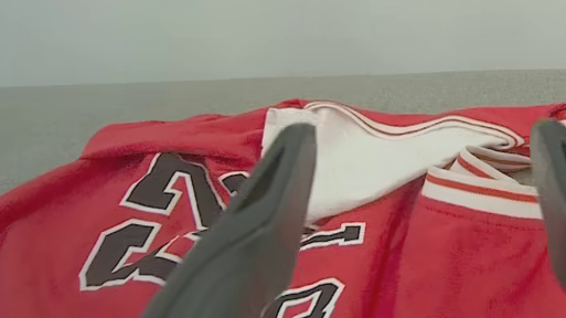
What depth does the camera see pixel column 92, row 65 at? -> about 0.818 metres
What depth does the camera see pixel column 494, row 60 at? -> about 0.609 metres
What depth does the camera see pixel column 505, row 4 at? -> about 0.574 metres
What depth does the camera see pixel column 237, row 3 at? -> about 0.697 metres
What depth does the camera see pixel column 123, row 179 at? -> about 0.350 metres
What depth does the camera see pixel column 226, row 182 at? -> about 0.327 metres
